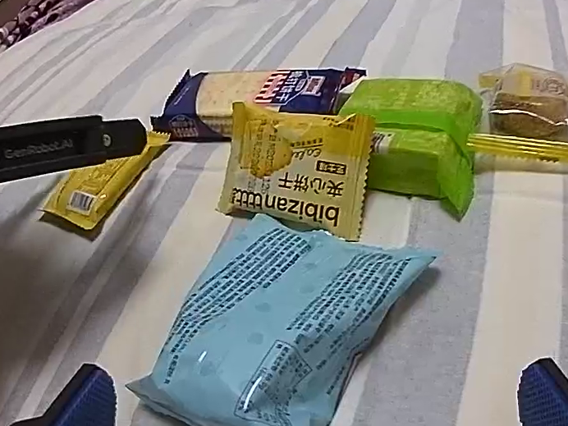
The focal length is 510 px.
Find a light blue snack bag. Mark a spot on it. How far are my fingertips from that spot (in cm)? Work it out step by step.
Where the fingertips would meet: at (321, 361), depth: about 12.9 cm
Light blue snack bag: at (270, 331), depth: about 15.3 cm
Forward = object depth - fingertip depth = 15.3 - 12.9 = 2.4 cm
Right of the fingertips: about -1.5 cm
Down from the fingertips: about -0.3 cm
Total distance = sqrt(forward^2 + right^2 + down^2) = sqrt(2.4^2 + (-1.5)^2 + (-0.3)^2) = 2.8 cm
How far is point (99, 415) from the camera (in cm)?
10.0
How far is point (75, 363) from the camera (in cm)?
19.7
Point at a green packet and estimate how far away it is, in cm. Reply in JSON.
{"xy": [425, 123], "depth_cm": 21.7}
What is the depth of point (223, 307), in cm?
17.1
